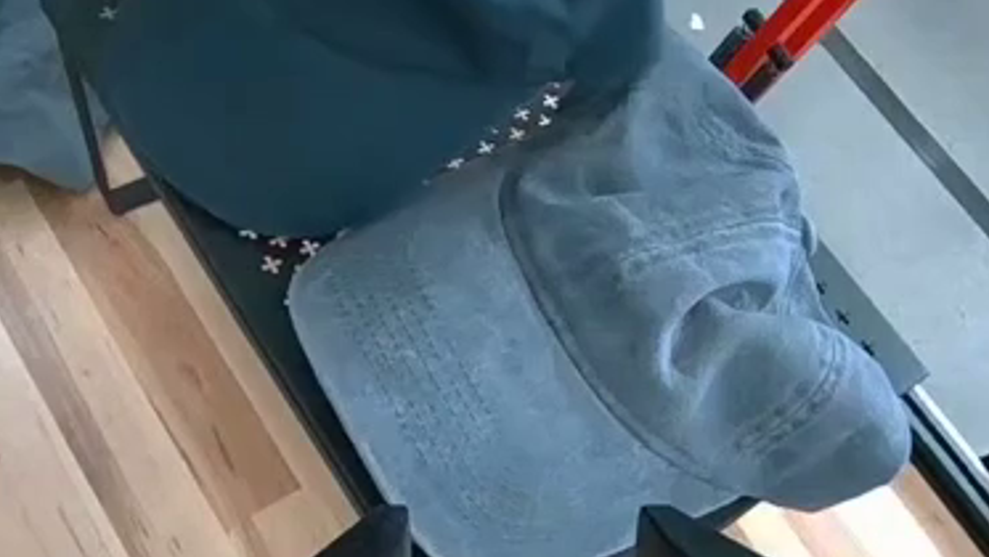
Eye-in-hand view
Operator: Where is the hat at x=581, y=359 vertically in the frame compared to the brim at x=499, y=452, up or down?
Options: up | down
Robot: up
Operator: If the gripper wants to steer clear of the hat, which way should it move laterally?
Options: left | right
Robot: left
